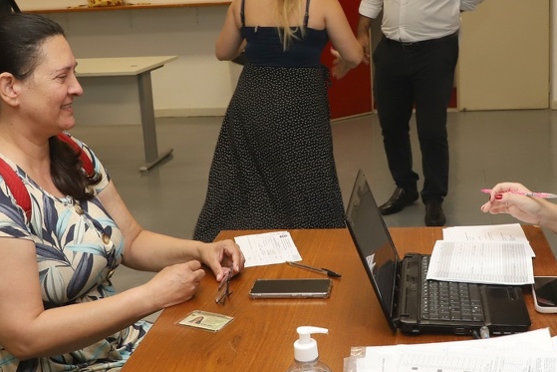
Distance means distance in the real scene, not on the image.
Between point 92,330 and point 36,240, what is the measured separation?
8.4 inches

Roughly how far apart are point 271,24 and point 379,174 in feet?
7.91

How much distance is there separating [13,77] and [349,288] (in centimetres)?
83

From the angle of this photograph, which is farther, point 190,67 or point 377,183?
point 190,67

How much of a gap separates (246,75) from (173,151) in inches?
130

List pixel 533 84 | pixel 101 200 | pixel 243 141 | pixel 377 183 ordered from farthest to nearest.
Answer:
pixel 533 84 → pixel 377 183 → pixel 243 141 → pixel 101 200

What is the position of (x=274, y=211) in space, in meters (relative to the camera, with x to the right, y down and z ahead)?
(-0.02, 0.11, 3.46)

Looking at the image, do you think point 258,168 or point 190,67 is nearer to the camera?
point 258,168

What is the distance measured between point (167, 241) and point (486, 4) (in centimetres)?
592

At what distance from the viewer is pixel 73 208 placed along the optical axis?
6.02ft

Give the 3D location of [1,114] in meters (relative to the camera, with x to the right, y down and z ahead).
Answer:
(-0.59, -0.15, 1.80)

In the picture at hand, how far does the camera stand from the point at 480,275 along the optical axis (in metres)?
1.72

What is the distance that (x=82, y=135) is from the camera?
7.63m

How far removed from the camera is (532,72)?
24.5ft

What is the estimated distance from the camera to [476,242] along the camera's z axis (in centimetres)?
193

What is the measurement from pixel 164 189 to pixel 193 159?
91cm

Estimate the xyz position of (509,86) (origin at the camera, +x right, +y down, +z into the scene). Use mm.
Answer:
(2149, -927, 7523)

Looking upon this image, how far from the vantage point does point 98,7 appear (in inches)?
304

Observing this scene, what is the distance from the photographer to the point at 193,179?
18.8 ft

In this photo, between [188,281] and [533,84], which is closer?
[188,281]

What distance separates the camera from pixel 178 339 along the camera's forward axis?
1589 millimetres

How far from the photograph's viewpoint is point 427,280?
1716 mm

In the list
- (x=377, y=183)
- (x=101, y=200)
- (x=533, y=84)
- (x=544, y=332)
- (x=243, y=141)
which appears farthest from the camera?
(x=533, y=84)
